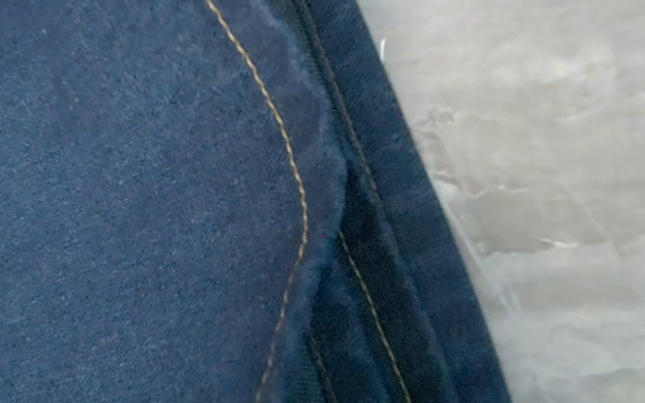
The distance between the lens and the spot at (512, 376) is 11.4 cm.
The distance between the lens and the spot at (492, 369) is 11.4 cm.
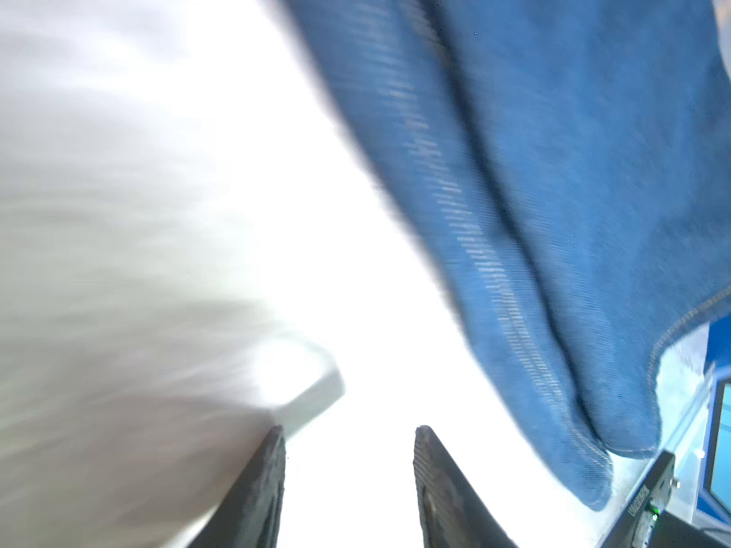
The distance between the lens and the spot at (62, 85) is 5.8 cm.
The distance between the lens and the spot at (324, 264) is 9.6 cm.
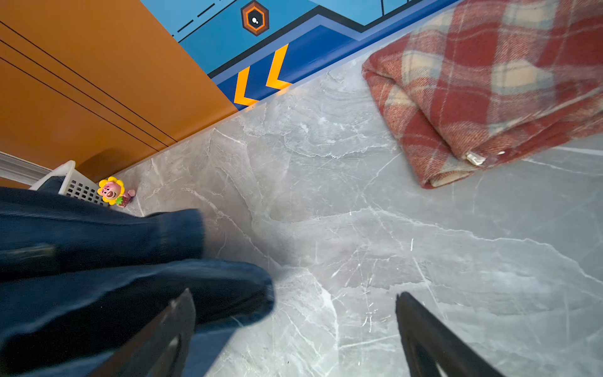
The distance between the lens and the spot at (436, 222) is 21.6 cm.
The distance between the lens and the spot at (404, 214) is 23.2 cm.
